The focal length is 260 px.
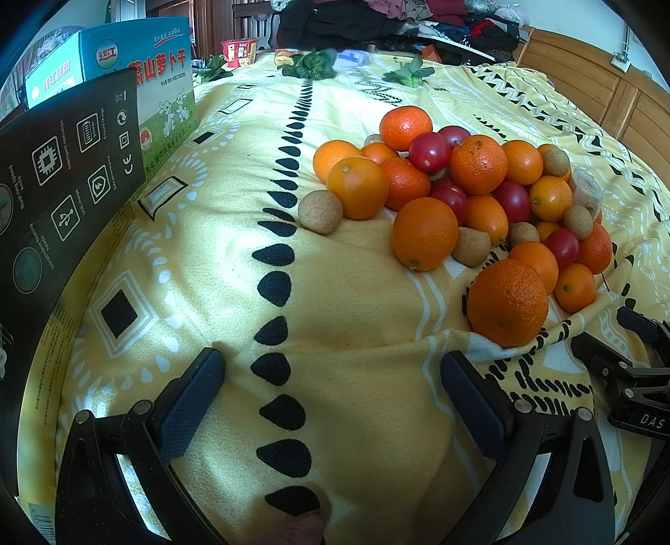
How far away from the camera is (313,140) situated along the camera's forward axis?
0.199 m

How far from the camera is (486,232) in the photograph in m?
0.126

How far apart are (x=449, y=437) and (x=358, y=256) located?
3.25 inches

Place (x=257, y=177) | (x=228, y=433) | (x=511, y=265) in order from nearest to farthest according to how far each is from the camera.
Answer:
(x=228, y=433), (x=511, y=265), (x=257, y=177)

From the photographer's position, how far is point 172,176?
149 millimetres

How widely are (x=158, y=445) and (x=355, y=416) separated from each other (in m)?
0.059

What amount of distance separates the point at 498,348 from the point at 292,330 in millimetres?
87

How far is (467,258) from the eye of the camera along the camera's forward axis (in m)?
0.126

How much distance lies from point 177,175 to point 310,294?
0.141 m

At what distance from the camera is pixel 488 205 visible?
0.435 ft

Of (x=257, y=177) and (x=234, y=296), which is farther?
(x=257, y=177)

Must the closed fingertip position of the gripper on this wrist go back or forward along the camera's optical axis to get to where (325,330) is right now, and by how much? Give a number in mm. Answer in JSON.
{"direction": "back", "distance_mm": 40}

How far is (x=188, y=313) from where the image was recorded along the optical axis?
0.294 ft

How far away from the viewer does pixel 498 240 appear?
0.440 feet

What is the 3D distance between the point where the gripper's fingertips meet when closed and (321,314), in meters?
0.044

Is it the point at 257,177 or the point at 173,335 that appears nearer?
the point at 173,335

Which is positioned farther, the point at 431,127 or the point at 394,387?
the point at 431,127

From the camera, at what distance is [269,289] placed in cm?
9.5

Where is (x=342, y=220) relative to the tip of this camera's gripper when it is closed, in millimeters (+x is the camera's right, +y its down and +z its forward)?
(4, -67, 7)

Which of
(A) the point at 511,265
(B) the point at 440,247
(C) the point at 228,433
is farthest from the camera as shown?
(B) the point at 440,247

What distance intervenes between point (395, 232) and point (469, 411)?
8.4 centimetres

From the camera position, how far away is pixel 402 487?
0.058 metres

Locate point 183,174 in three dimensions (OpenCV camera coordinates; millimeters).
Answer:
(-108, -74, 149)

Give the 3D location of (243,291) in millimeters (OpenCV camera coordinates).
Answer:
(-34, 5, 94)

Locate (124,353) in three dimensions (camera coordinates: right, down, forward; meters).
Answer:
(-0.085, 0.030, 0.076)

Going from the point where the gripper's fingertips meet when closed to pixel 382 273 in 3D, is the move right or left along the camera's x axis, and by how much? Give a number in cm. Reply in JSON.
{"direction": "right", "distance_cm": 2.1}

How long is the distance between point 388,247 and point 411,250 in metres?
0.016
